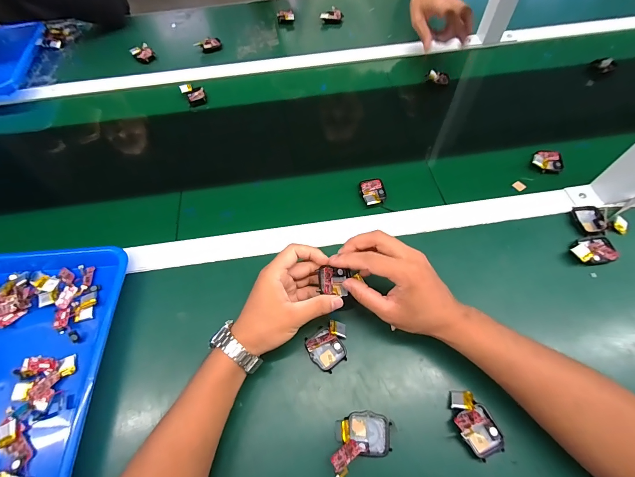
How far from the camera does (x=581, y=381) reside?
0.28 m

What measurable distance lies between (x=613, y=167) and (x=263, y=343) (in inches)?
20.48

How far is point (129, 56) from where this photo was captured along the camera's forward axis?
68.3 cm

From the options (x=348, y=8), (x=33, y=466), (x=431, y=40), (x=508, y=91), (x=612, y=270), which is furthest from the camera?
(x=348, y=8)

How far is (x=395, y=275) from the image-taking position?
0.981 feet

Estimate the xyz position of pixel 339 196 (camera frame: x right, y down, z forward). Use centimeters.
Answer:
(3.6, -6.5, 48.1)

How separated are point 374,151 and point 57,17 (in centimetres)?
101.3

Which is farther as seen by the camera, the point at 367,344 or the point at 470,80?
the point at 470,80

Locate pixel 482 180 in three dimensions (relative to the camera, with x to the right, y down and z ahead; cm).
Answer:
(26.7, -9.3, 49.3)

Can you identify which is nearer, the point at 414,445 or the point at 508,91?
the point at 414,445

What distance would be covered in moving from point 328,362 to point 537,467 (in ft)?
0.75

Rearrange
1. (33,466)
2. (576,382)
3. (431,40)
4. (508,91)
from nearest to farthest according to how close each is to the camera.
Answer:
(576,382), (33,466), (431,40), (508,91)

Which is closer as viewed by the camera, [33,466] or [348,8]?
[33,466]

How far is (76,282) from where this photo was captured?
40.9 cm

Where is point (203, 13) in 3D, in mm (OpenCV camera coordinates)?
(-290, -573, 785)

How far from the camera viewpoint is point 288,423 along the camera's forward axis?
1.096ft

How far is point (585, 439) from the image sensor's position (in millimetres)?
270

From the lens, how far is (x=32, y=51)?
66.2cm

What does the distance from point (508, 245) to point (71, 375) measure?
1.888 feet

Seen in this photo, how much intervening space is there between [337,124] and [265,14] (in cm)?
44.5

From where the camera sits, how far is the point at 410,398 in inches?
13.39

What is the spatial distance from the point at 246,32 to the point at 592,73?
734mm

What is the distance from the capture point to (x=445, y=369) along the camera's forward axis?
0.35 meters
